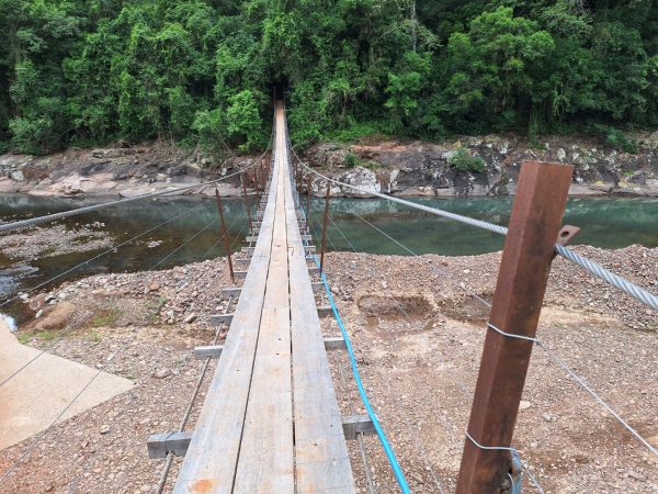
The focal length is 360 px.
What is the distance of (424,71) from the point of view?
1477 cm

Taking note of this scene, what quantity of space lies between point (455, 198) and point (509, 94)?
5.41 metres

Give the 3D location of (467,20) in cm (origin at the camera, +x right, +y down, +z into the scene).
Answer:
(642, -1048, 1673)

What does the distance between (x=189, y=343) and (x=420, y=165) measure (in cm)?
1209

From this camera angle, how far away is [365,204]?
1290 cm

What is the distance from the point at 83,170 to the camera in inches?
591

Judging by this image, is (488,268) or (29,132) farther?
(29,132)

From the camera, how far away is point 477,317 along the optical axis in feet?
16.6

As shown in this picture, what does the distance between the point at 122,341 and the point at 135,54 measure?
15358mm

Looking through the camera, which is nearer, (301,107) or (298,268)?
(298,268)

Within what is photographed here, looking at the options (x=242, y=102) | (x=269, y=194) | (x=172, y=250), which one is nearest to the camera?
(x=269, y=194)

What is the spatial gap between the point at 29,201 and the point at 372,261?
1391cm

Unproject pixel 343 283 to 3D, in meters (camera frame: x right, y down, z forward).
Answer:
(0.23, 0.58, 5.68)

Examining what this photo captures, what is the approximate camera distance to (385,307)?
5230 millimetres

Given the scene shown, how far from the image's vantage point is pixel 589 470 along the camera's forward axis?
2762mm

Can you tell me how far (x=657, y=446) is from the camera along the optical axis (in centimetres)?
299

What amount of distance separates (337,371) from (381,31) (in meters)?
14.9

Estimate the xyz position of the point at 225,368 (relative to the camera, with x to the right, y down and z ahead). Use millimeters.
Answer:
(-537, 628, 1872)

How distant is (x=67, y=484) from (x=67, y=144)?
19.0 m

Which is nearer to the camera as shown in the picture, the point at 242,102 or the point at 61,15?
the point at 242,102

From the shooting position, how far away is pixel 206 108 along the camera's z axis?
15.6m

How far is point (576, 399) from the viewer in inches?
139

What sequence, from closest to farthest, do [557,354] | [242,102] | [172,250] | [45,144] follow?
[557,354] < [172,250] < [242,102] < [45,144]
